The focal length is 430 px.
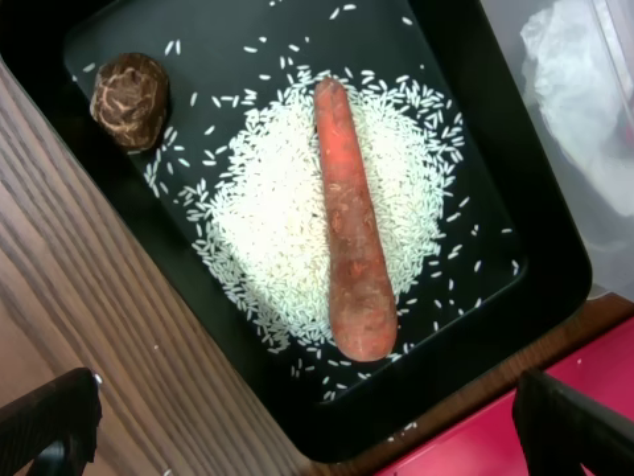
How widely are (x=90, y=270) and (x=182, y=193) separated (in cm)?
6.6

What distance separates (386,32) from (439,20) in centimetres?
2.7

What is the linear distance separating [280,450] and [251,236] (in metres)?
0.142

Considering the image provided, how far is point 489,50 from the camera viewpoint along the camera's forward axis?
20.1 centimetres

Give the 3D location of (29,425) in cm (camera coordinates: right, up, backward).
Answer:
(-4.9, -3.2, -7.1)

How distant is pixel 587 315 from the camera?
289mm

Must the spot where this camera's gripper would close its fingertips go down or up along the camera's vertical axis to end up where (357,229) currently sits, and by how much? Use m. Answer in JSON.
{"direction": "up", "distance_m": 0.038}

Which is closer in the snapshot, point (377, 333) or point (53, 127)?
point (53, 127)

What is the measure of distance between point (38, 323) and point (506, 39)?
0.279 m

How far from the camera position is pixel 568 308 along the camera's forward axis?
23.8 cm

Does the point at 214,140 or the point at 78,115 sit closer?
the point at 78,115

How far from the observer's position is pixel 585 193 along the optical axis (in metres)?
0.214

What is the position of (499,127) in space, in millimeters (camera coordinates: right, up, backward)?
(96, 58, -225)

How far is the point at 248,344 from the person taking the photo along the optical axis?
243mm

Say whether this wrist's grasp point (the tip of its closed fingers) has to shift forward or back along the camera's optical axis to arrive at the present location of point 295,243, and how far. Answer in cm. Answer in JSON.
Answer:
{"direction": "forward", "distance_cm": 14.3}

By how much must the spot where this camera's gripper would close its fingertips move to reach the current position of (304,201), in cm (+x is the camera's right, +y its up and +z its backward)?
(-0.4, 5.4, -13.9)

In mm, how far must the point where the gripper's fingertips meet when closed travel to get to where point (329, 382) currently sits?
179

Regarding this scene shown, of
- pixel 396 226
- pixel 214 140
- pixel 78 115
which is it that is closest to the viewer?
pixel 78 115

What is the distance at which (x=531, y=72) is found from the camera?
20.3 cm

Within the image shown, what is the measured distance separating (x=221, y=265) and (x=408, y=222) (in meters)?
0.109

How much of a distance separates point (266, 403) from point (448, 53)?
20.4cm

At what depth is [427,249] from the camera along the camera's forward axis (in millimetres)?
254

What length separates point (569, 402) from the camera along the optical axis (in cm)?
7.7

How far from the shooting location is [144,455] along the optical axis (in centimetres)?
25.7

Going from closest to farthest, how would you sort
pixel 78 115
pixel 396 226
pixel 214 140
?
pixel 78 115 → pixel 214 140 → pixel 396 226

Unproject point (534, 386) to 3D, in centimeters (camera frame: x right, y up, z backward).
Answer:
(4.5, -3.1, -8.8)
